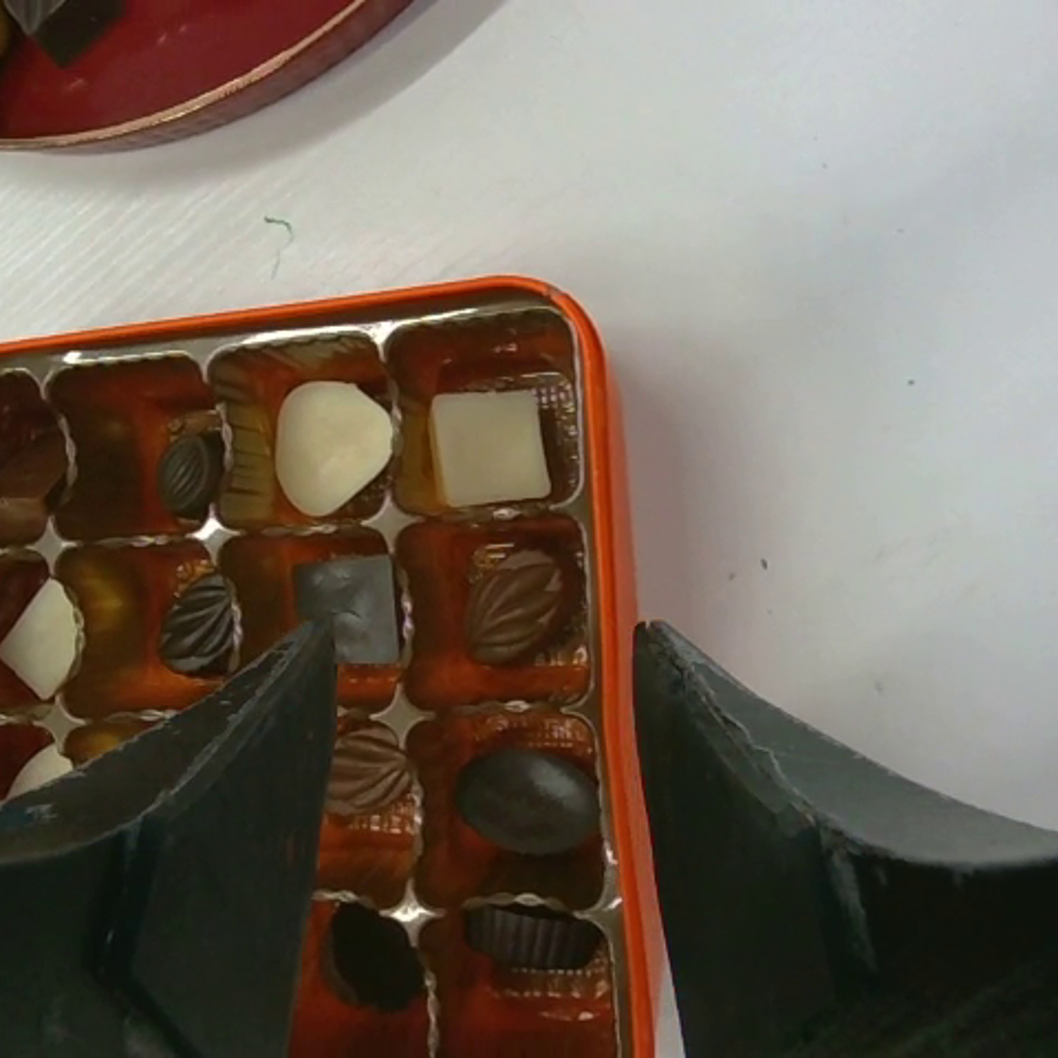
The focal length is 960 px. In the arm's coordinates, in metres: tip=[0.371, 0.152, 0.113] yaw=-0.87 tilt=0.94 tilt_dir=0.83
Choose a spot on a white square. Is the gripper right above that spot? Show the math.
White square: at (486, 424)
Going straight down, the gripper lands at: (546, 616)
Gap right in the image ≈ -0.013 m
Gap up in the image ≈ 0.046 m
Image right, in the arm's axes = (cos(yaw), sin(yaw)) = (cos(-0.87), sin(-0.87)) = (0.645, -0.764)
Image up, in the arm's axes = (-sin(yaw), cos(yaw)) = (0.764, 0.645)
Move = gap right × image right + gap up × image up = -0.013 × (0.645, -0.764) + 0.046 × (0.764, 0.645) = (0.027, 0.040) m
Target = tip + move = (0.371, 0.152) + (0.027, 0.040) = (0.398, 0.192) m
Length of the move = √(0.027² + 0.040²) = 0.048 m
Lined up (within 0.02 m)? 0.048 ≥ 0.02, so no
